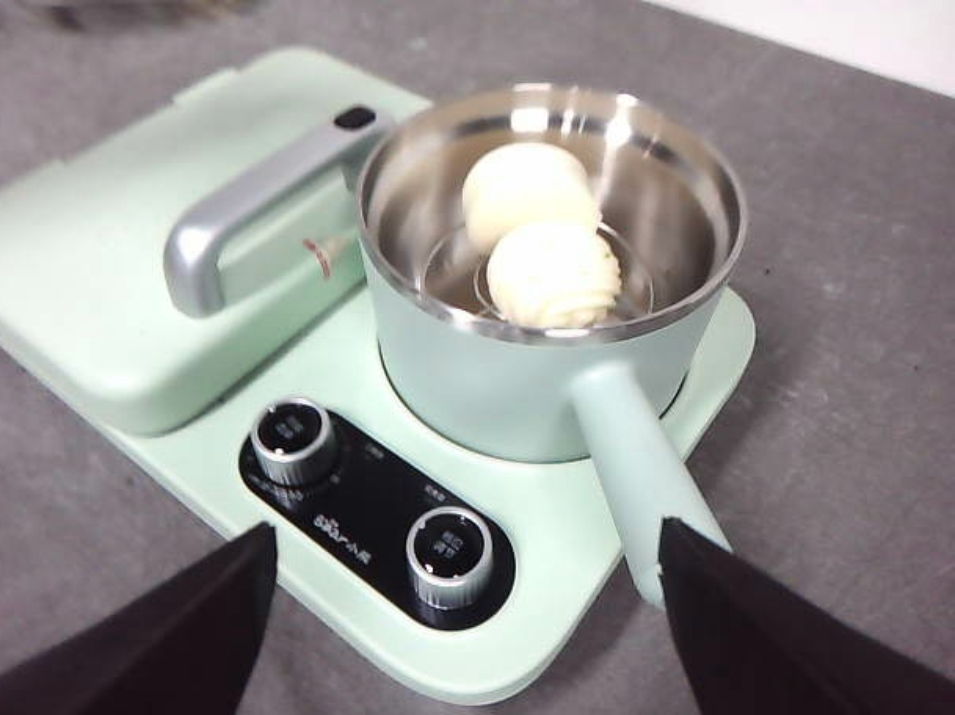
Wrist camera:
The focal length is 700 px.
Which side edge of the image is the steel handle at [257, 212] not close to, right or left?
Right.

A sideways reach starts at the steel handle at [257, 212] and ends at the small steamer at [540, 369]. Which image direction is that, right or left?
Right.

